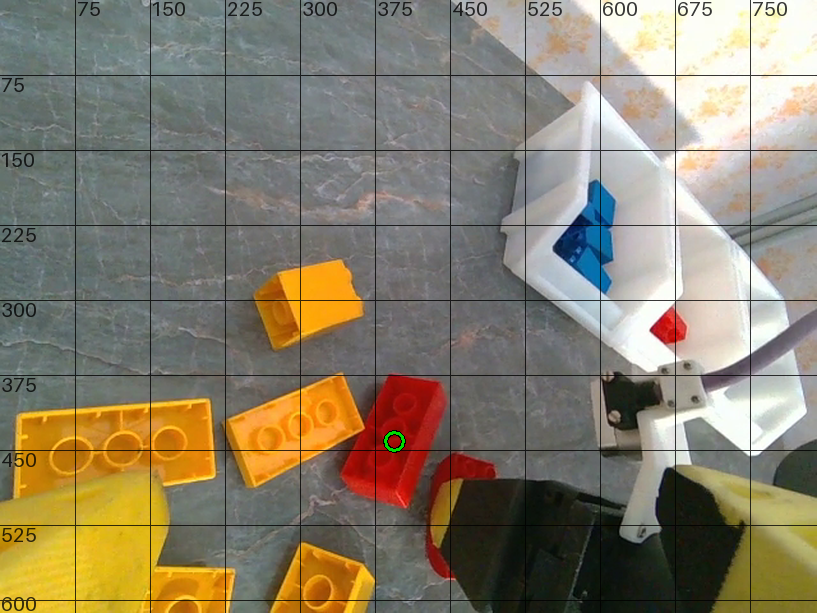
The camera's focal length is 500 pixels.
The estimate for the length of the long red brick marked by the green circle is 6.7 cm.
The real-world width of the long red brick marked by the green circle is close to 3.5 cm.
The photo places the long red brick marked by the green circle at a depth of 25.3 cm.
